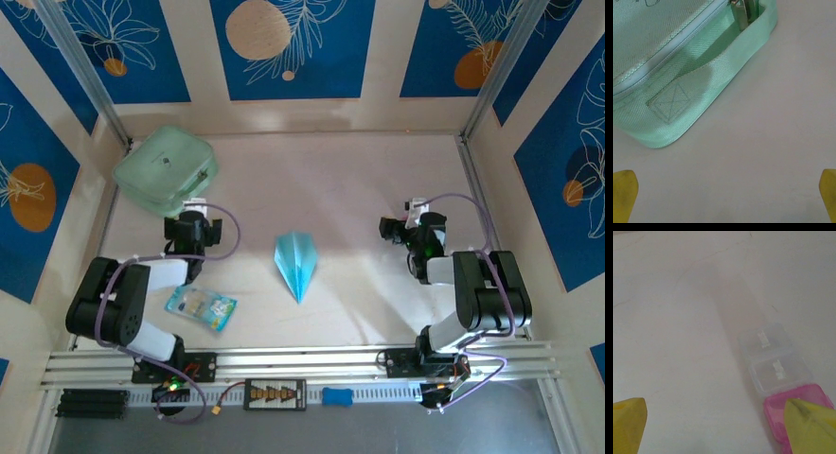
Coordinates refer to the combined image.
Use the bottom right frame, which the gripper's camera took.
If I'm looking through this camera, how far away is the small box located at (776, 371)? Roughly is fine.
15 centimetres or so.
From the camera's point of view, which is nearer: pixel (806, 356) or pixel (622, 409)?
Pixel (622, 409) is closest.
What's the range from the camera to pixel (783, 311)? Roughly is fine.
Close to 19 centimetres.
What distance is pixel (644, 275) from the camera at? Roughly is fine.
It's about 27 centimetres away.
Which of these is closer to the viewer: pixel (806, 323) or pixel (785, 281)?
I'd say pixel (806, 323).
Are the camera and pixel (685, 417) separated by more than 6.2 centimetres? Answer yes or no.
Yes
